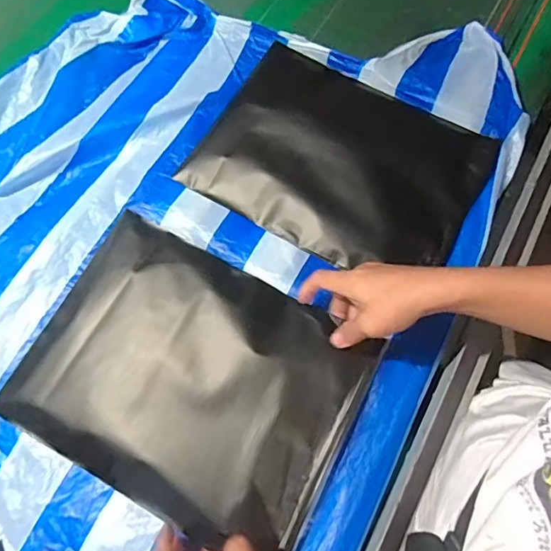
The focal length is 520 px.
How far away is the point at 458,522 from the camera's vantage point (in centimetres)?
45.7

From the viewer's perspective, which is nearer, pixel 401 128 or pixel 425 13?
pixel 401 128

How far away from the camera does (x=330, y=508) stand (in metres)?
0.538

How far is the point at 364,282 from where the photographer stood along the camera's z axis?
19.38 inches

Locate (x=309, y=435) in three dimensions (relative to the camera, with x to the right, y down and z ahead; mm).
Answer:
(36, 160, 546)

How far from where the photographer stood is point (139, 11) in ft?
2.307

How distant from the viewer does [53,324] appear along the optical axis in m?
0.599

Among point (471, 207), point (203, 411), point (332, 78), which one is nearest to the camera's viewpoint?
point (203, 411)

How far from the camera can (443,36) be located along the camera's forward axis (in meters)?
0.704

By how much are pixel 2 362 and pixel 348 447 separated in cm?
38.6

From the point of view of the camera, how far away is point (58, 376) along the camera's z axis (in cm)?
56.9

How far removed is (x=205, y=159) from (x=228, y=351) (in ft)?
0.816

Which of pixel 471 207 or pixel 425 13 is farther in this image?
pixel 425 13

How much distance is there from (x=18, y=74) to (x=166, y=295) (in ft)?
1.184

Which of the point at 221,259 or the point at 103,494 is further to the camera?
the point at 221,259

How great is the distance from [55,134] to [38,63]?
0.114 metres

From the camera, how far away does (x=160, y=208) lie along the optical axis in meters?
0.641

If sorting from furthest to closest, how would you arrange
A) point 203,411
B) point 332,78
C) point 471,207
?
1. point 332,78
2. point 471,207
3. point 203,411

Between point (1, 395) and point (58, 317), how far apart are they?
0.097m

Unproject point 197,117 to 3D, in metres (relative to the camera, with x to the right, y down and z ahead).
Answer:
(-0.104, -0.214, 0.682)

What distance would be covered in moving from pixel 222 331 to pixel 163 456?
5.19 inches

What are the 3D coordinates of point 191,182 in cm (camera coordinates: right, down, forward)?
(-10.5, -12.0, 65.1)

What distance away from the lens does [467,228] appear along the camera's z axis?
2.000 feet
